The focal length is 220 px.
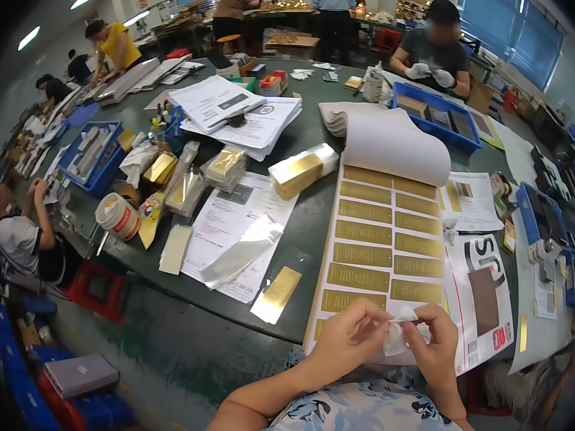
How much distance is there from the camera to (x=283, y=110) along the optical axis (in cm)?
56.4

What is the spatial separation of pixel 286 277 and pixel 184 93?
0.68m

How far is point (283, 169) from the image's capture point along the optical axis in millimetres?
479

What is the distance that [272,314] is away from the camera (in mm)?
390

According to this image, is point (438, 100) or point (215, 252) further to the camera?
point (438, 100)

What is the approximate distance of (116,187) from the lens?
497mm

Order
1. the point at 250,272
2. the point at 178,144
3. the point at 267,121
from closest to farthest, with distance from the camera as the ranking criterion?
the point at 250,272 → the point at 267,121 → the point at 178,144

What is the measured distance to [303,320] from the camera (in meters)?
0.38

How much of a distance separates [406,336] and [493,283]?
15.84 inches

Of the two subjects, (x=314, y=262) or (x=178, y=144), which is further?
(x=178, y=144)

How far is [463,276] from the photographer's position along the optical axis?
0.38 metres

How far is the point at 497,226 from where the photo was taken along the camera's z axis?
16.60 inches

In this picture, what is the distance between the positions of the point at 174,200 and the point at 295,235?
0.29m

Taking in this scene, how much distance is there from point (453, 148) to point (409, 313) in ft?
2.05

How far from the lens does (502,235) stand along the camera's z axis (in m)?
0.41

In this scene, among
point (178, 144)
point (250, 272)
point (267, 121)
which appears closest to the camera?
point (250, 272)

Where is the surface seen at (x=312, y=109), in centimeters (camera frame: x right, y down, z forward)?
(8.1, -36.1, 68.2)

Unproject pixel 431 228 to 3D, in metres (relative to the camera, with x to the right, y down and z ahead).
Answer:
(0.305, 0.026, 0.395)

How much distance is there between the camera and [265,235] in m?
0.47

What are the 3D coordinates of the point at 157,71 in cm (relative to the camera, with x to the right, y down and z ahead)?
(-79.1, -87.3, 94.6)

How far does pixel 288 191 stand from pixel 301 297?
23.3 centimetres

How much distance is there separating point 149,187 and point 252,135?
0.34 m
